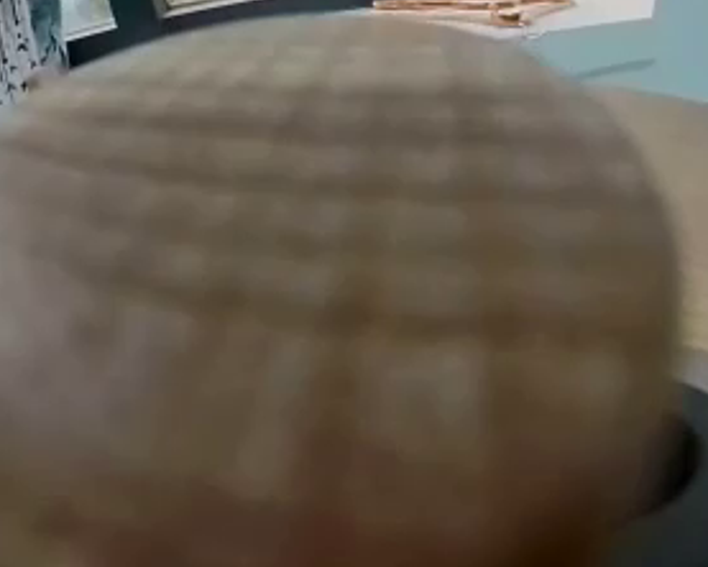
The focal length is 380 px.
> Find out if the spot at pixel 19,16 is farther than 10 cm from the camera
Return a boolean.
True
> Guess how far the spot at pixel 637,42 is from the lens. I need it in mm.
About 539 mm.
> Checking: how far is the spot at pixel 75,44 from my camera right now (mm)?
About 527 mm.
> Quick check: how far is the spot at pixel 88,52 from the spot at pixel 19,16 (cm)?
About 56 cm.
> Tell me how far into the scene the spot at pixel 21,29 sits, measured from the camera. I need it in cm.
About 15 cm.
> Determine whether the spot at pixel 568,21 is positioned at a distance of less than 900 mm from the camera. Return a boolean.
True
